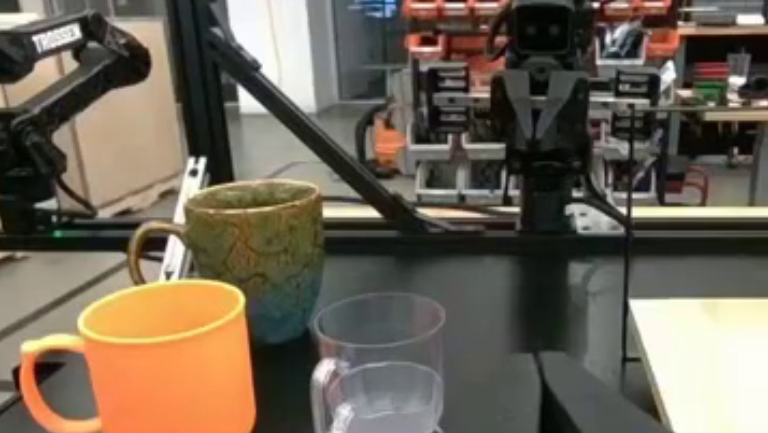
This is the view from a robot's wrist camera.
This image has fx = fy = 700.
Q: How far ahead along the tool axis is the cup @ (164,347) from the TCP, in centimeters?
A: 21.6 centimeters
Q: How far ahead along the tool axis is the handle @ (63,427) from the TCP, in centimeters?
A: 23.1 centimeters
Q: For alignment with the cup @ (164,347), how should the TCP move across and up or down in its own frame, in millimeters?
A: left by 165 millimeters; down by 110 millimeters
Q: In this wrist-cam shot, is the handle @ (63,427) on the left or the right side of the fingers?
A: left
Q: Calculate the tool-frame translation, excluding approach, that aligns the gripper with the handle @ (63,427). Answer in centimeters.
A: left by 23.7 centimeters; down by 16.8 centimeters
